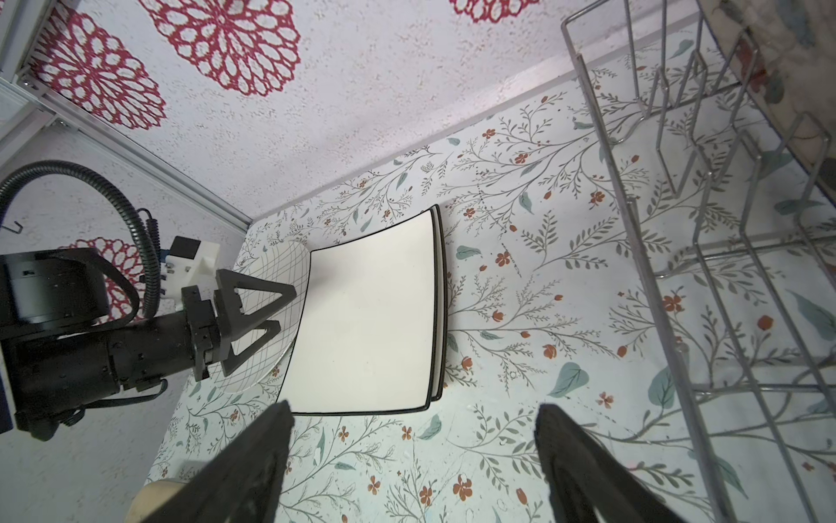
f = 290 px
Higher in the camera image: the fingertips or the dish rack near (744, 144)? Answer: the dish rack near (744, 144)
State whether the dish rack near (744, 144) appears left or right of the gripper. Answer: right
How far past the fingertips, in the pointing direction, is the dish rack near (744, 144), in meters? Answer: 0.196
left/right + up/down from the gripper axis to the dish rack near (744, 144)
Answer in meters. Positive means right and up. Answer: (0.282, 0.054)
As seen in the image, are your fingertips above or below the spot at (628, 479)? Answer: above
